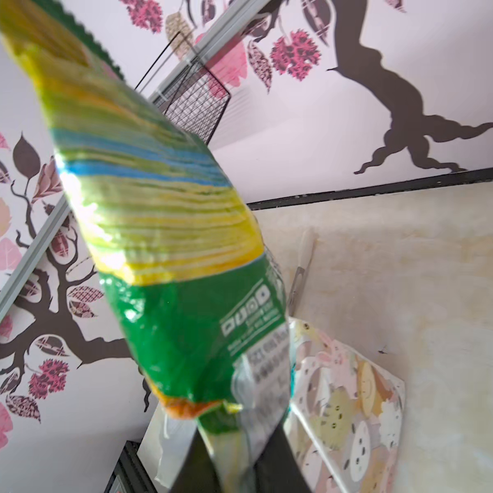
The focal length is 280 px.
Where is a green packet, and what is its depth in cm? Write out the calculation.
Location: (139, 153)
Edges: (77, 23), (263, 447)
Span in the image = sqrt((263 - 77)^2 + (447 - 23)^2) = 463 px
Physical span ≈ 9.5 cm
Distance from the camera = focal length * physical span / span in the image = 280 * 9.5 / 463 = 5.7 cm
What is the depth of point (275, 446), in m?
0.06
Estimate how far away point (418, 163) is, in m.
0.53
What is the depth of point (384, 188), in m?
0.59
